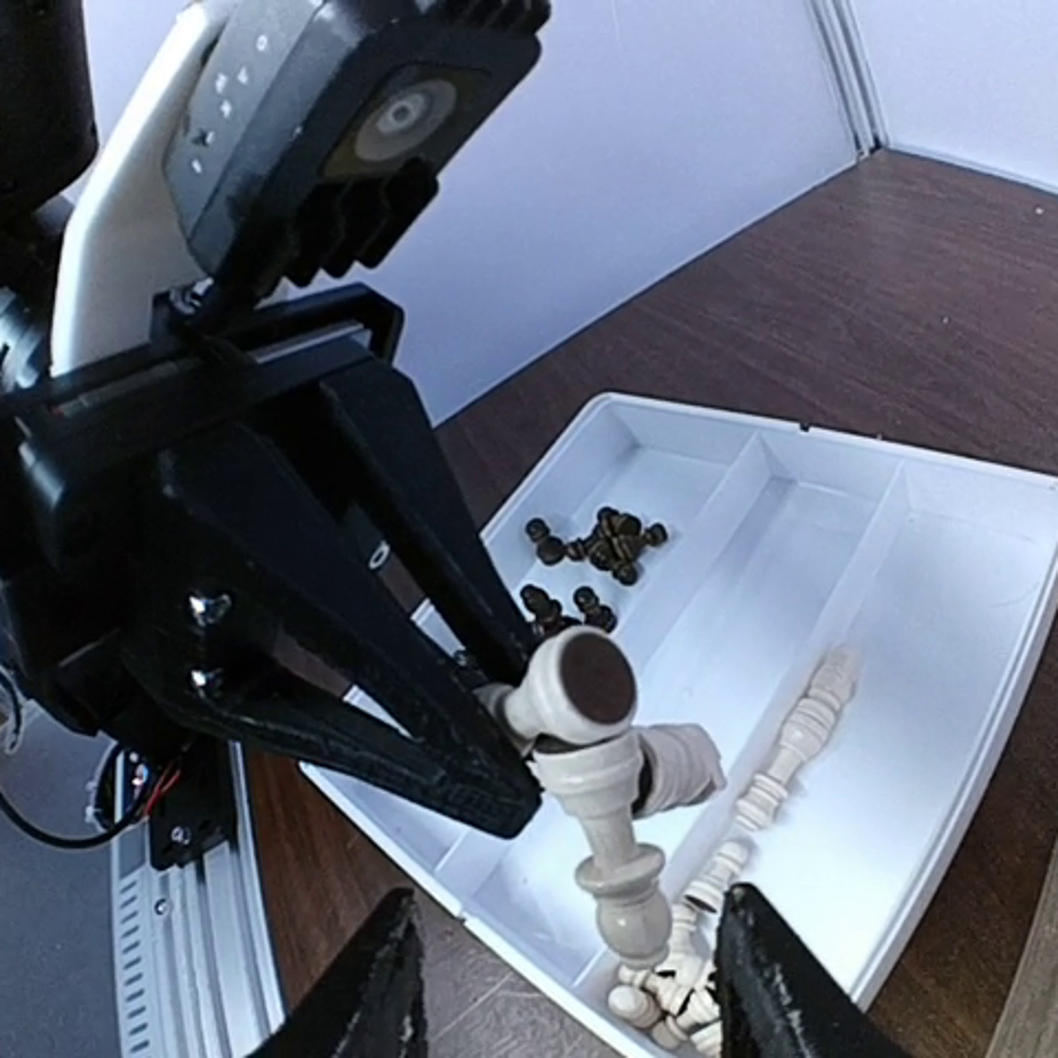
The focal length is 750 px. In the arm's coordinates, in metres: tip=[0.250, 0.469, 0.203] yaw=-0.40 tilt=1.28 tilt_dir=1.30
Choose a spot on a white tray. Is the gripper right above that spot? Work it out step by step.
White tray: pixel (816, 538)
Spot straight below the gripper: (648, 968)
Gap right in the picture ~ 0.054 m
Gap up in the picture ~ 0.222 m
Picture right, in the arm's axes = (cos(yaw), sin(yaw)) = (cos(-0.40), sin(-0.40)) = (0.921, -0.389)
Picture up, in the arm's axes = (-sin(yaw), cos(yaw)) = (0.389, 0.921)
Move = gap right * picture right + gap up * picture up = 0.054 * (0.921, -0.389) + 0.222 * (0.389, 0.921) = (0.136, 0.183) m
New position = tip + move = (0.250, 0.469) + (0.136, 0.183) = (0.386, 0.652) m
Length of the move = sqrt(0.136**2 + 0.183**2) = 0.228 m
Lined up (within 0.02 m)? 0.228 >= 0.02, so no
